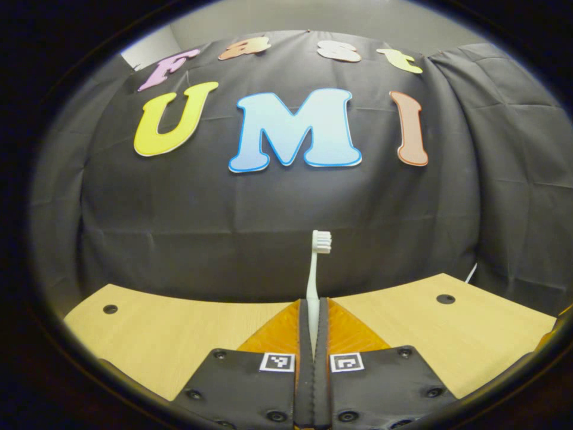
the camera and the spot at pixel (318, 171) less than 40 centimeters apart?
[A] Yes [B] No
[B] No

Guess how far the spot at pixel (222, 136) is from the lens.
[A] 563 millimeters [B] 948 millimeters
[A] 563 millimeters

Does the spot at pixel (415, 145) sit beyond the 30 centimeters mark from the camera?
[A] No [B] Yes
[B] Yes

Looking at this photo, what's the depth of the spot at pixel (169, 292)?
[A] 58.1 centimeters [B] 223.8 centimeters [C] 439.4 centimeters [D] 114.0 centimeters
[A] 58.1 centimeters

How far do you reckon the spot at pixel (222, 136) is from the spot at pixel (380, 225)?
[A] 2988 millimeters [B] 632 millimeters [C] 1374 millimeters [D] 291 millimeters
[B] 632 millimeters

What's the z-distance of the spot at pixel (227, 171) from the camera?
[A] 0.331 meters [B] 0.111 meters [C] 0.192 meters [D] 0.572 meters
[D] 0.572 meters

